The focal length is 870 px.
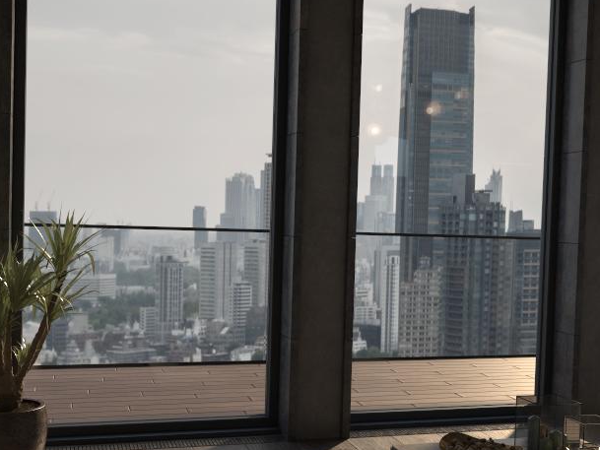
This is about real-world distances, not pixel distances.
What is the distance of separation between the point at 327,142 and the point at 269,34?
2.51 feet

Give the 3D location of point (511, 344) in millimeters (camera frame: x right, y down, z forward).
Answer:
(1431, 806, 5771)

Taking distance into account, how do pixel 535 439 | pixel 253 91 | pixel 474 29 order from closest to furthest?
pixel 535 439 < pixel 253 91 < pixel 474 29

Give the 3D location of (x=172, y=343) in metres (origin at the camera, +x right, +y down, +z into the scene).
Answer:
(-0.75, 0.70, 5.19)

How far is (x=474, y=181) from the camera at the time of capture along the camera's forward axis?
568cm

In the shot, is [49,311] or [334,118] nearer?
[49,311]

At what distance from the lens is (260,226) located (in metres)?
5.32

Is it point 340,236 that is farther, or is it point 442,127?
point 442,127

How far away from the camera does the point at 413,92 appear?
556 cm

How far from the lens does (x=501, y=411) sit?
571 cm

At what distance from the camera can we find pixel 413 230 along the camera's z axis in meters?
5.58

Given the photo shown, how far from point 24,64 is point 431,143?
2.47 meters

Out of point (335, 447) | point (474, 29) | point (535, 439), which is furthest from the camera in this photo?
point (474, 29)

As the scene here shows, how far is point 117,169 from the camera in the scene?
510 centimetres

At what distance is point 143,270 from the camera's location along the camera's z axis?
203 inches

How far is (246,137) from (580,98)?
86.1 inches

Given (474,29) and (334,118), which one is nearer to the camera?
(334,118)

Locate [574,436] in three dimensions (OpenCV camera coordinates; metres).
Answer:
(1.09, 0.84, 3.37)

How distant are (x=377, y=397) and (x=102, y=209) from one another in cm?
206

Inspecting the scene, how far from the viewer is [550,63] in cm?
581

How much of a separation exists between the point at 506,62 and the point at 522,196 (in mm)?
895

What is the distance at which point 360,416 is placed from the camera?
5459 mm

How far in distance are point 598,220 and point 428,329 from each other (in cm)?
134
